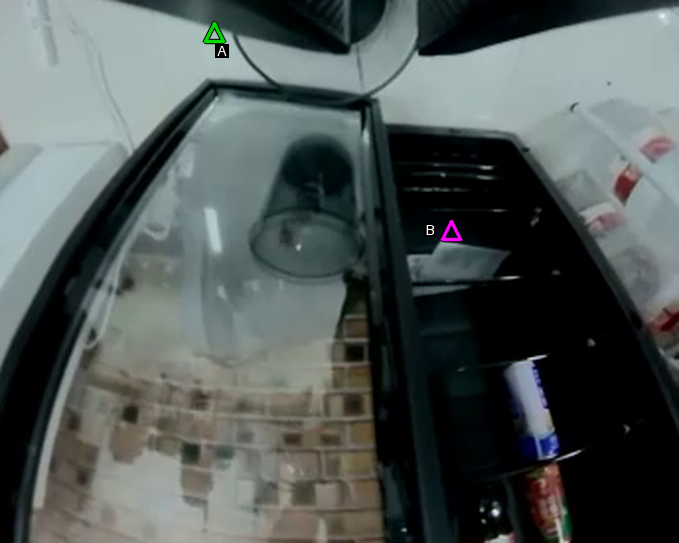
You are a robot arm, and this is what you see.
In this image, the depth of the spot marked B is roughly 59.4cm.
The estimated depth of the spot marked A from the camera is 45.6cm.
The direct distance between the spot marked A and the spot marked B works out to 64.1cm.
